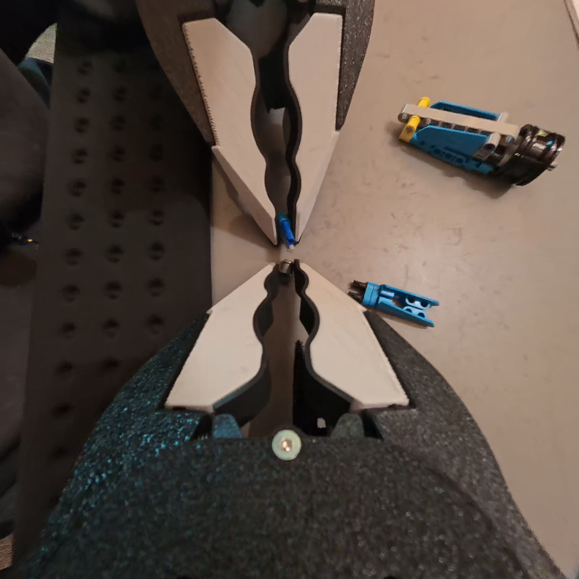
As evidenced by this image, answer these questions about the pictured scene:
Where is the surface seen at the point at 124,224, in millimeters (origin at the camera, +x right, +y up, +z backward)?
(-98, 39, -144)

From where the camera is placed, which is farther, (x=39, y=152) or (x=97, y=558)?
(x=39, y=152)

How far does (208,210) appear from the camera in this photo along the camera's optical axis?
0.536ft

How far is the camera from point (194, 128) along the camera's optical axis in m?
0.162

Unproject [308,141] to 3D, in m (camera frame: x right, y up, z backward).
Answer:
(0.010, 0.074, -0.122)

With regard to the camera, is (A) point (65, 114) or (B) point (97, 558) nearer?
(B) point (97, 558)

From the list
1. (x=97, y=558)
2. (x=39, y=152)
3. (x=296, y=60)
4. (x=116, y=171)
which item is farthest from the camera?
(x=39, y=152)

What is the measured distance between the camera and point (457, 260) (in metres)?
0.163

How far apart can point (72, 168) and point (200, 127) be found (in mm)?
101

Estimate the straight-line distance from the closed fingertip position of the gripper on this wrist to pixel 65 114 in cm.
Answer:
17.1

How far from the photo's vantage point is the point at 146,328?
135 millimetres

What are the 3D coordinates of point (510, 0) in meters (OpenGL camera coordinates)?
(0.176, 0.230, -0.193)

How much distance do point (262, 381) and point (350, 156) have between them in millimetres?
168

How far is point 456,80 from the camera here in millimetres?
183

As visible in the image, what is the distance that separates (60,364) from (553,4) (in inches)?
16.94

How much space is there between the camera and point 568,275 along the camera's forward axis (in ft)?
0.528

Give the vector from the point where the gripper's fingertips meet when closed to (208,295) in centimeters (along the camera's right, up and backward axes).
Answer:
(-5.0, -1.9, -0.1)

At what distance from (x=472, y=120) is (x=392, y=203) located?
0.065 meters

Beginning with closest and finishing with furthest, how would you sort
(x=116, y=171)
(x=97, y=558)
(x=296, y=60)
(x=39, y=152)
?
(x=97, y=558) → (x=296, y=60) → (x=116, y=171) → (x=39, y=152)

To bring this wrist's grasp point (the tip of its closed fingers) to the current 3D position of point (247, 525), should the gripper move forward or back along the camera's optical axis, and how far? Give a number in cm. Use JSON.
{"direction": "back", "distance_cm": 11.1}

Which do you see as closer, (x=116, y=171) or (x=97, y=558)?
(x=97, y=558)

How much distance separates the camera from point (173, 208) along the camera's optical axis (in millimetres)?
148

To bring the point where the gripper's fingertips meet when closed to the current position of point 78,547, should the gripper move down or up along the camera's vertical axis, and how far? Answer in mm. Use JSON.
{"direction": "down", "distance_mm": 56}

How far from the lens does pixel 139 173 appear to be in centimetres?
14.9

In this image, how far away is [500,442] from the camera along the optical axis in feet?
0.477

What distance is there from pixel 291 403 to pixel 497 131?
0.207 m
